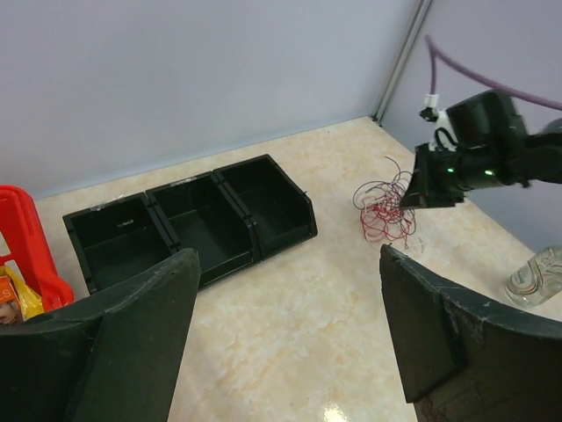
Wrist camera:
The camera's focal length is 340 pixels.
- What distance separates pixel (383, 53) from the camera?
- 0.879 m, roughly.
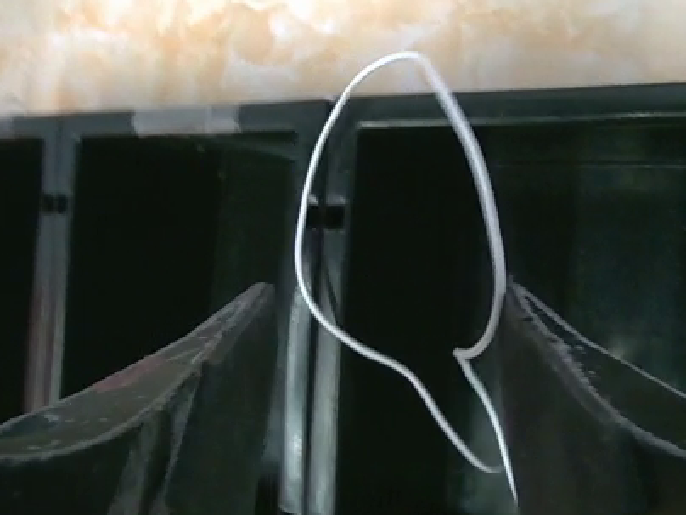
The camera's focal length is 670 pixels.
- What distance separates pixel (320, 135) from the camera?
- 0.194 m, roughly.
